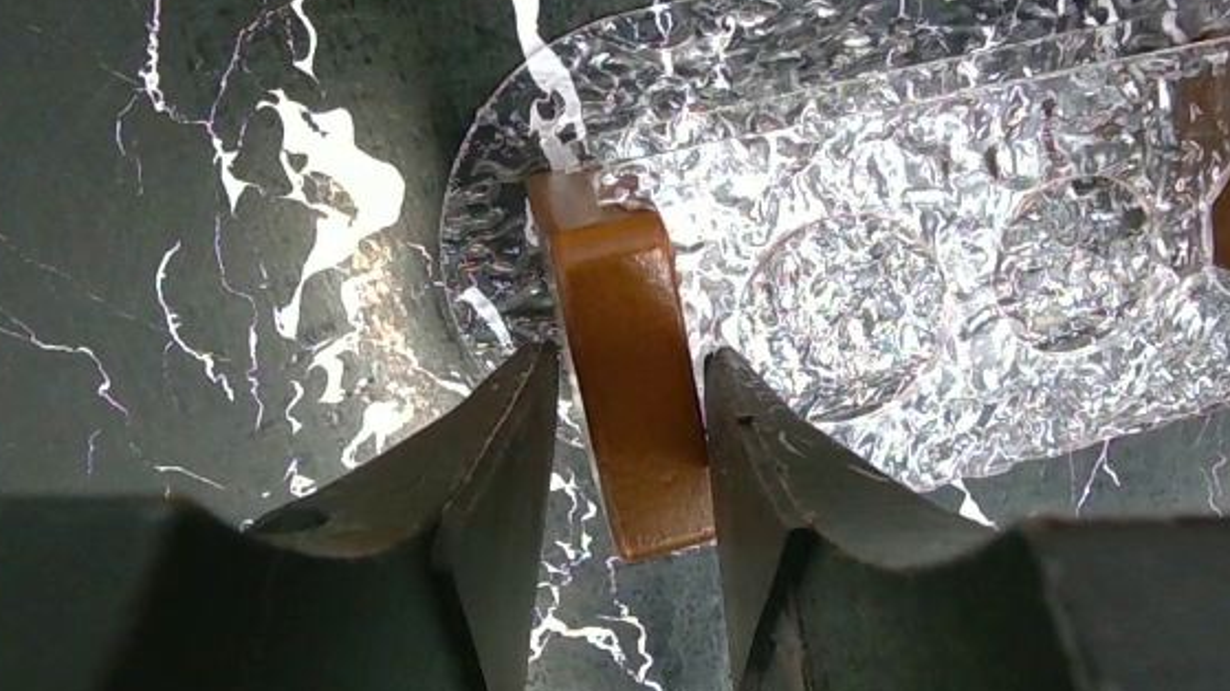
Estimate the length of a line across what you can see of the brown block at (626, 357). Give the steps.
Real size ≈ 2.0 cm
Edge pixels: (574, 371), (685, 343)
Size in pixels = √((685 − 574)² + (371 − 343)²) = 114 px
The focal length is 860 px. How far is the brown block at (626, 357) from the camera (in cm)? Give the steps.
Distance = focal length × real size / size in pixels = 860 × 2.0 / 114 = 15.1 cm
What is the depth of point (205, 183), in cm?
19.7
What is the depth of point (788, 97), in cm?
21.6
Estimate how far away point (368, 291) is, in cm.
20.9
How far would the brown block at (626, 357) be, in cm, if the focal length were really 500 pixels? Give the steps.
Distance = focal length × real size / size in pixels = 500 × 2.0 / 114 = 8.8 cm
